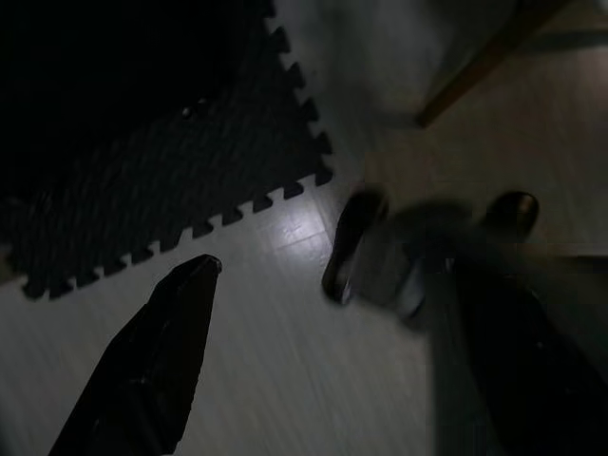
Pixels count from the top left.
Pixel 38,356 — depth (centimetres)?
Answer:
72.3cm from the camera.
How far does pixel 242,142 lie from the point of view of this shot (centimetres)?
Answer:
Maybe 61.0cm.
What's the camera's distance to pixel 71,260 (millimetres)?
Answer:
Estimated at 666mm.
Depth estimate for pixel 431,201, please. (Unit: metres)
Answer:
It's roughly 0.603m from the lens.
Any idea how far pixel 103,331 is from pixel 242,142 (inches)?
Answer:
Just about 16.9in.
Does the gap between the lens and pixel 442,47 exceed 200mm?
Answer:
yes
